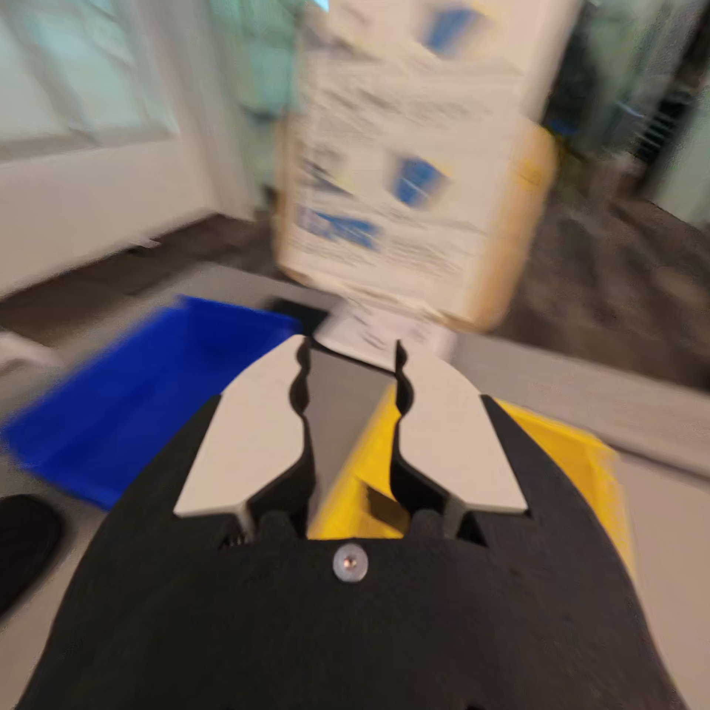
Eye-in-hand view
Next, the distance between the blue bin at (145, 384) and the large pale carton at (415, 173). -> 19.2 inches.
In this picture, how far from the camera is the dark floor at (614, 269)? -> 86.3 inches.
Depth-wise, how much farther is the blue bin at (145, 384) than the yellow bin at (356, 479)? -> 6.0 inches.
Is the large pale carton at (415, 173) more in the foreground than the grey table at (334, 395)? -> Yes.
